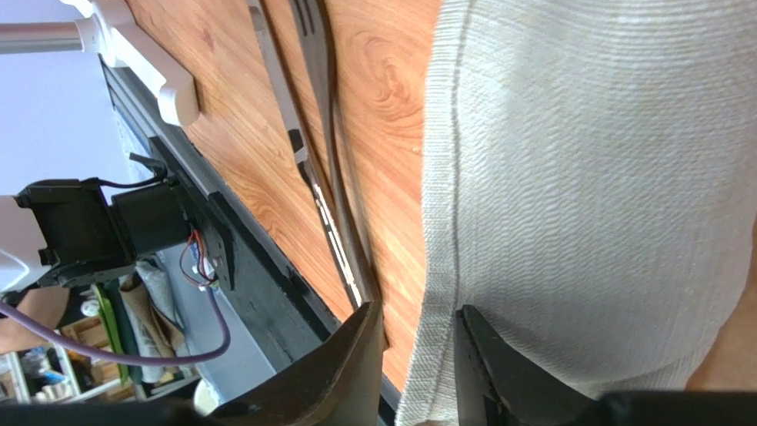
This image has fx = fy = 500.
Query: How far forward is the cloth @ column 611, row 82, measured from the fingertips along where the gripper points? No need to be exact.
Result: 1 centimetre
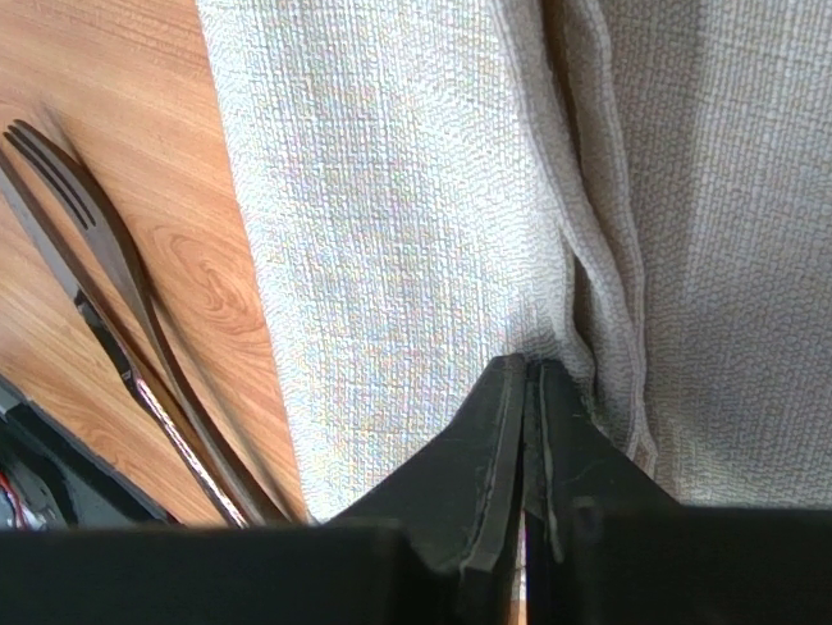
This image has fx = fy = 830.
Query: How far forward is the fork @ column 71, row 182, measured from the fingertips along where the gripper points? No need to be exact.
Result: 9 centimetres
